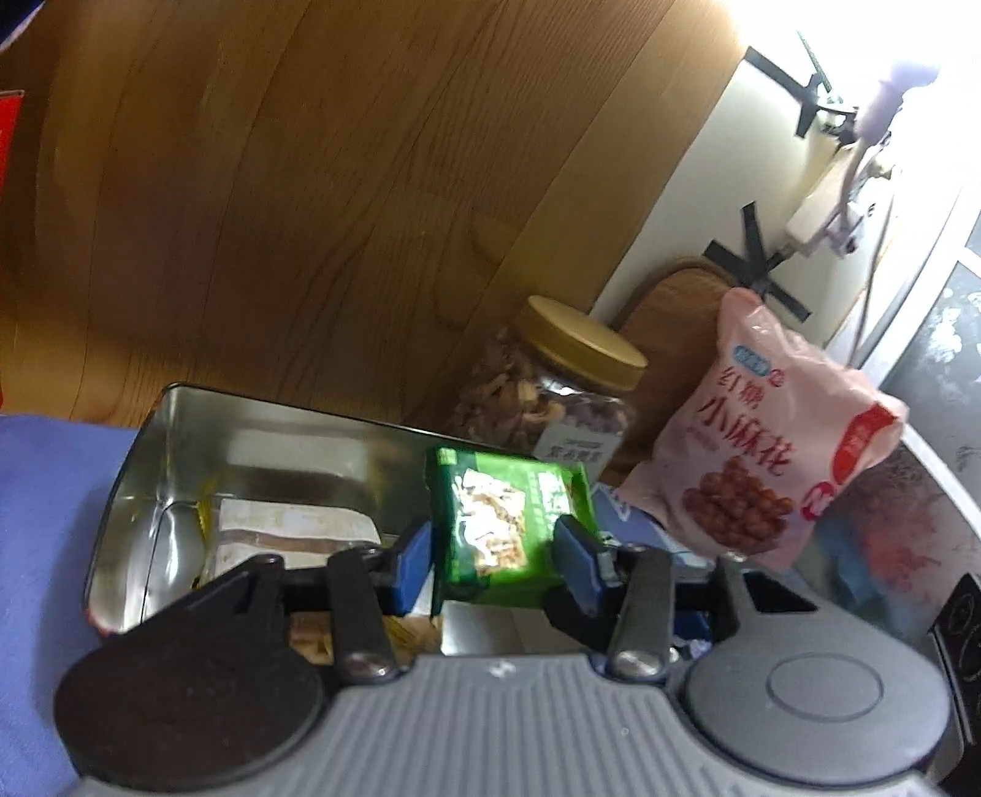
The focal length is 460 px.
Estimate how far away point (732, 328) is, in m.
0.357
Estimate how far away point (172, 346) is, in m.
0.239
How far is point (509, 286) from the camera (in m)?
0.308
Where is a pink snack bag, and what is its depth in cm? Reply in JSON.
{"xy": [778, 427], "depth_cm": 34.6}
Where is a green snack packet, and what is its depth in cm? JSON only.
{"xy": [498, 507], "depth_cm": 15.1}
